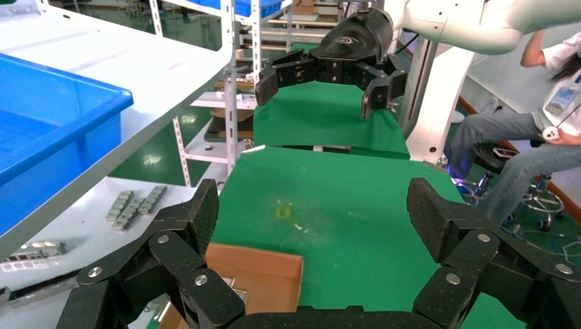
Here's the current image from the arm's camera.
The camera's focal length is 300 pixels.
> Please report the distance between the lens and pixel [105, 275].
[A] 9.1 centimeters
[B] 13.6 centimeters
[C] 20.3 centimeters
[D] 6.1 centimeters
A
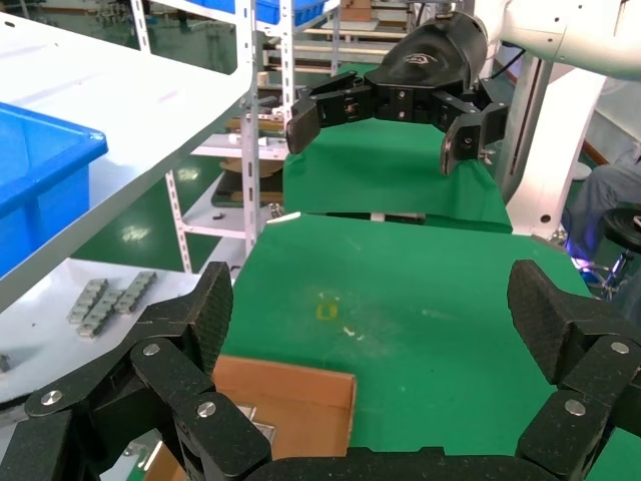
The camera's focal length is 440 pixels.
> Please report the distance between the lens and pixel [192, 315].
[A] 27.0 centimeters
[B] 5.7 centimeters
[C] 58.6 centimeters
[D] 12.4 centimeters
D
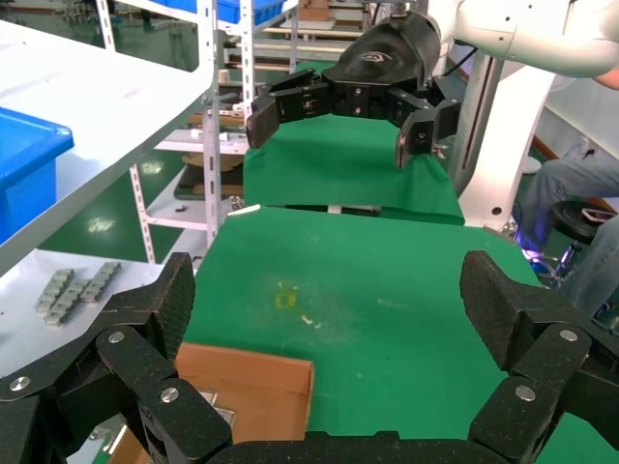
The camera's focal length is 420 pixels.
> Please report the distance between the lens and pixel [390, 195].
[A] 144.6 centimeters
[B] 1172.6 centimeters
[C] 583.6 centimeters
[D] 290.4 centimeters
A
